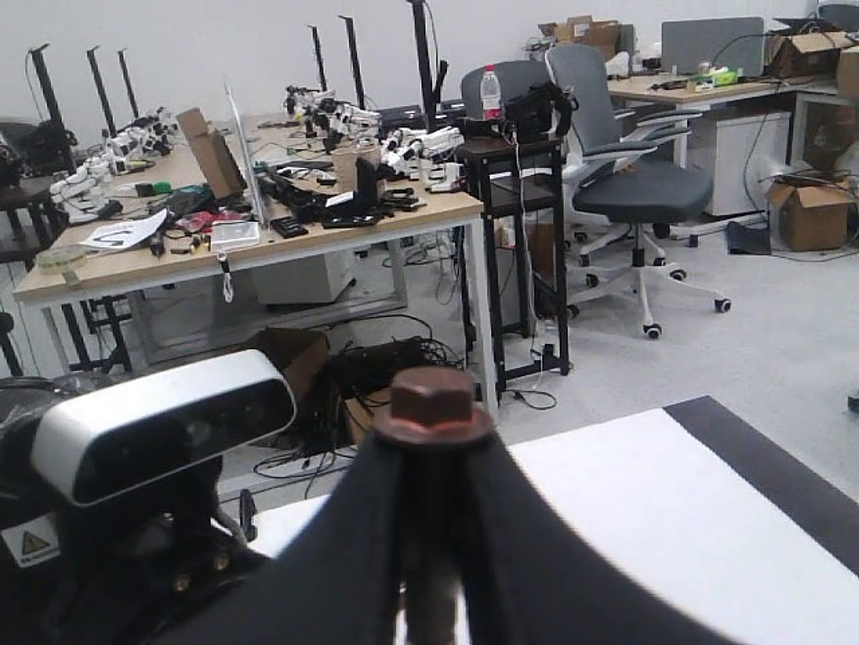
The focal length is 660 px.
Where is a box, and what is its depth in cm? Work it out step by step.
Location: (812, 211)
Edge pixels: (806, 250), (810, 185)
Size in pixels = sqrt((810 - 806)^2 + (250 - 185)^2) = 65 px
Real size ≈ 29.4 cm
Depth = focal length * real size / size in pixels = 660 * 29.4 / 65 = 298.5 cm
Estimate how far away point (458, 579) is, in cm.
10.5
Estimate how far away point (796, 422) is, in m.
1.929
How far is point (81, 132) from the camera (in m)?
3.826
